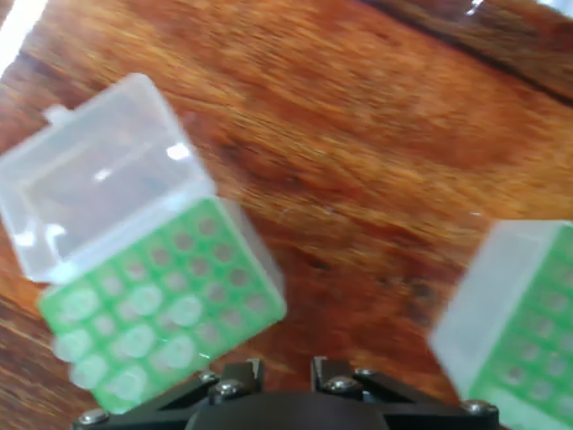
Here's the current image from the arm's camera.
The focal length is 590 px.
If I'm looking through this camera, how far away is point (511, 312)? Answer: about 35.2 centimetres
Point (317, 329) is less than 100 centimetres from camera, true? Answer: yes
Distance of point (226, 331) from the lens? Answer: about 35.2 centimetres
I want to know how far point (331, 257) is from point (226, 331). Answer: about 15.4 centimetres
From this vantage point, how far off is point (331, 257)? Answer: about 48.3 centimetres
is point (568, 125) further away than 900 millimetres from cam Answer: no
